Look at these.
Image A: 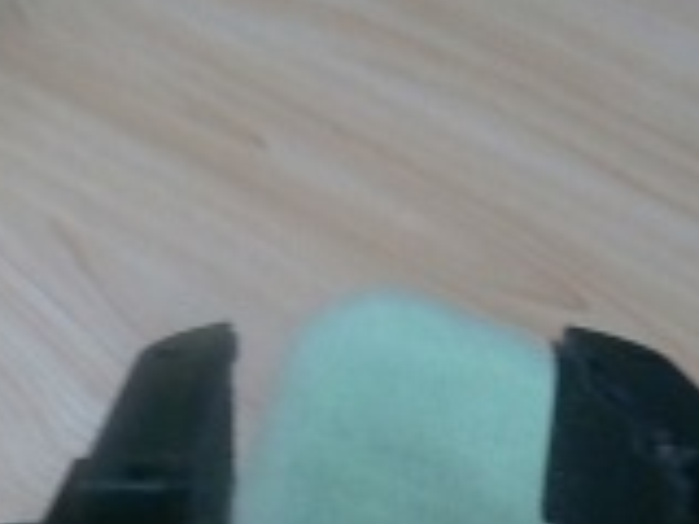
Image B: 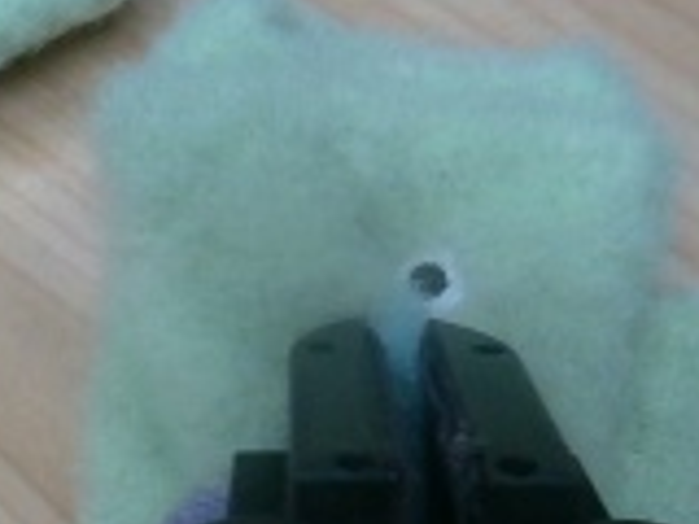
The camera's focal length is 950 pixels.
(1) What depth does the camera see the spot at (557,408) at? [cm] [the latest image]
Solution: Around 10.0 cm.
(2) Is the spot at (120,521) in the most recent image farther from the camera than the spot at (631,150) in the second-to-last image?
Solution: No.
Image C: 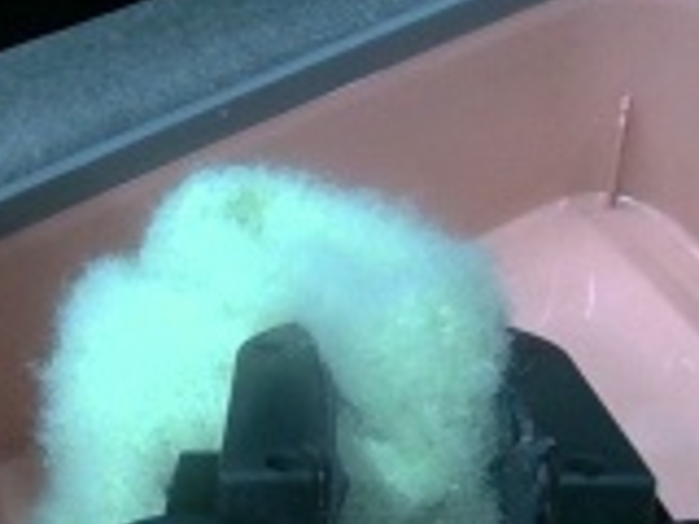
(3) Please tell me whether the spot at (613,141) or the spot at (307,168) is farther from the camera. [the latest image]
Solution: The spot at (613,141).
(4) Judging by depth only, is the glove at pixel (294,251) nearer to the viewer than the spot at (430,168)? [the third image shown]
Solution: Yes.
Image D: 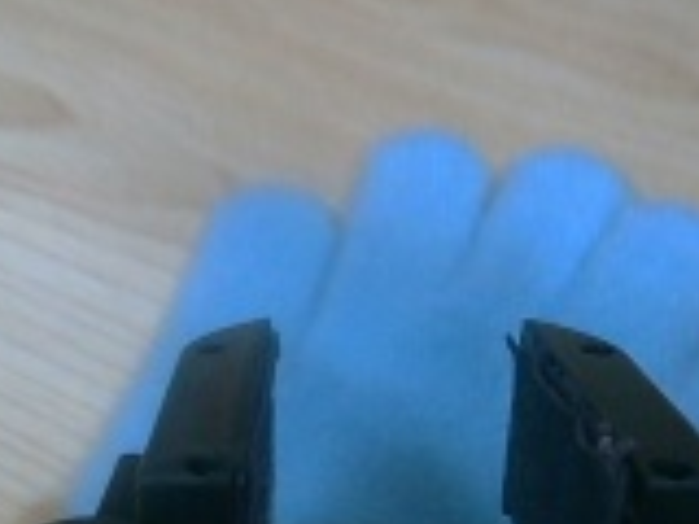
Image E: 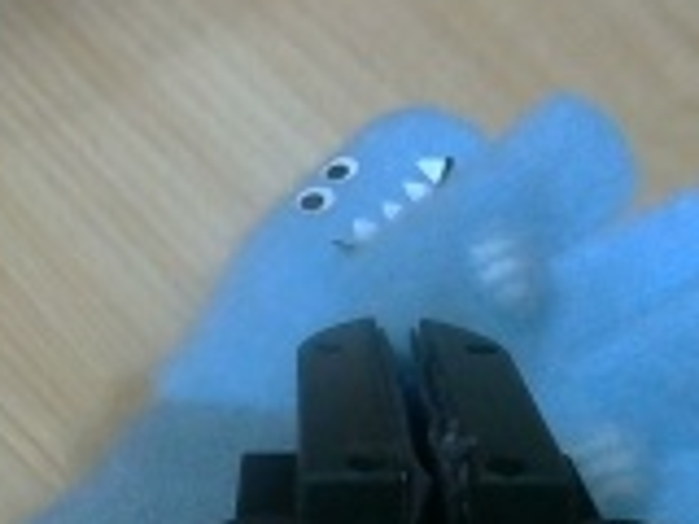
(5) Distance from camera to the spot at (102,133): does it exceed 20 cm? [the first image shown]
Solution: Yes.
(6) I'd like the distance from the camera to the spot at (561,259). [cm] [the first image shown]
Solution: Around 25.1 cm.
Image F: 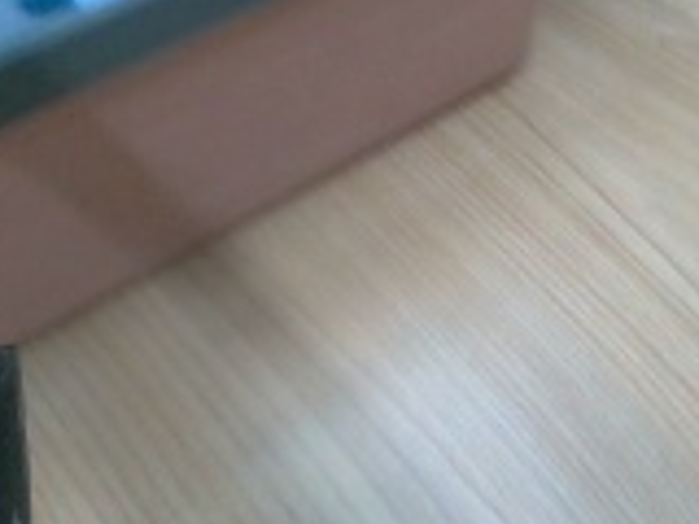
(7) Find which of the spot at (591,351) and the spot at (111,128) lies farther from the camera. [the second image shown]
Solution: The spot at (111,128).
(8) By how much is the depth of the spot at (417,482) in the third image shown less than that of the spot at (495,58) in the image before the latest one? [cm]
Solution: 15.2 cm.
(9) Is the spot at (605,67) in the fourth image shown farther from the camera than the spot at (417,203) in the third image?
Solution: No.
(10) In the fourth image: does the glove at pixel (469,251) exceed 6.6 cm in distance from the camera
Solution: Yes.
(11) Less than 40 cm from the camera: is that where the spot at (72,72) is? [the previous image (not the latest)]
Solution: Yes.
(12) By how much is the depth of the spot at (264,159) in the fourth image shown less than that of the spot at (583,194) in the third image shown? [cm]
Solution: 15.3 cm.
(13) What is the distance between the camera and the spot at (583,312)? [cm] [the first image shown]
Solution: Around 24.0 cm.
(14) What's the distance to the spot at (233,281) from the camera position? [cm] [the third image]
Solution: Around 10.3 cm.
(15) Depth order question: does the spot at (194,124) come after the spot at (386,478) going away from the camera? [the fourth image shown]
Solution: Yes.
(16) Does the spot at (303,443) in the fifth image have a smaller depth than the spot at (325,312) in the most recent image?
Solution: Yes.
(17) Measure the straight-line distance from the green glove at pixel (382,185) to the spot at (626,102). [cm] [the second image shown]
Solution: Around 4.6 cm.
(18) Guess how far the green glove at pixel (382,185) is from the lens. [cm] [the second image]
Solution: Around 11.7 cm.
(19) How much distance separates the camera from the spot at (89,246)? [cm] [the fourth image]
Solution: Around 14.7 cm.
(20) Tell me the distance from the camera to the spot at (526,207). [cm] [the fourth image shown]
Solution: Around 14.7 cm.
